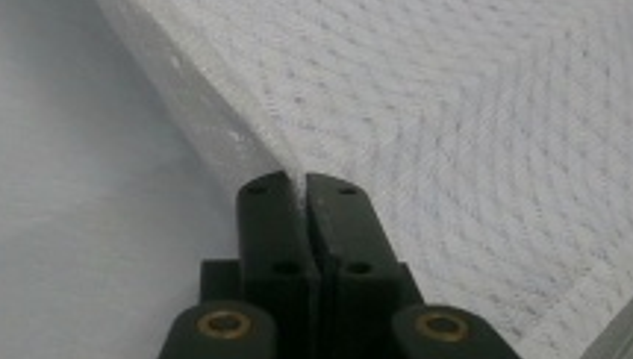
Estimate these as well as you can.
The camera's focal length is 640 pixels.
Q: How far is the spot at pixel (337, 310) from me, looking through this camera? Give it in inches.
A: 3.2 in
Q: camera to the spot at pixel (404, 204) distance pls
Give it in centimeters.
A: 13.6 cm
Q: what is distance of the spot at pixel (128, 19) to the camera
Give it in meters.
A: 0.119 m
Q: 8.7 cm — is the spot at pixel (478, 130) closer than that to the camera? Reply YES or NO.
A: NO
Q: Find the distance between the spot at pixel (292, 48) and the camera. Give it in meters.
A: 0.147 m
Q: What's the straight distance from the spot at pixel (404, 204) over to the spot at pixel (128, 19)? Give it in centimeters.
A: 6.6 cm
